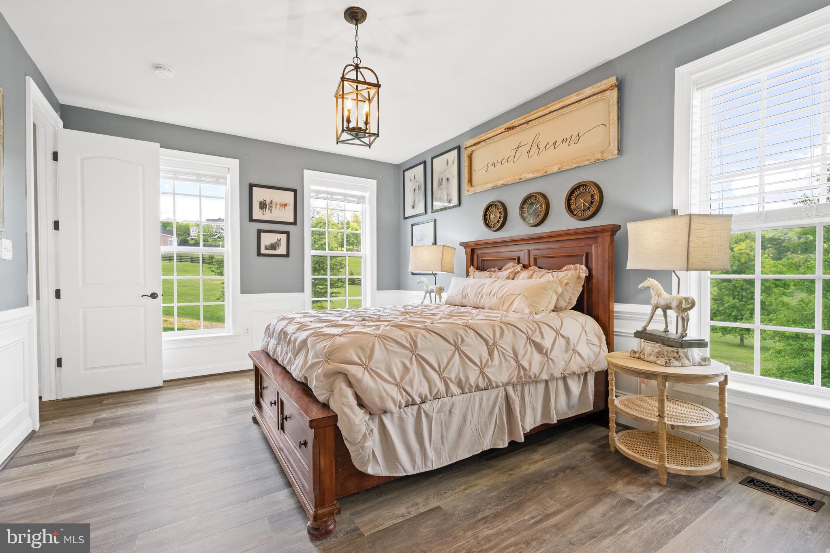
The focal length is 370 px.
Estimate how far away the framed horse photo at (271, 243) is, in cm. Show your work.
Edge pixels: (257, 243), (289, 243)
Physical span: about 39.1 cm
Span in the image = 289 - 257 = 32 px
Distance = focal length * physical span / span in the image = 370 * 39.1 / 32 = 452.1 cm
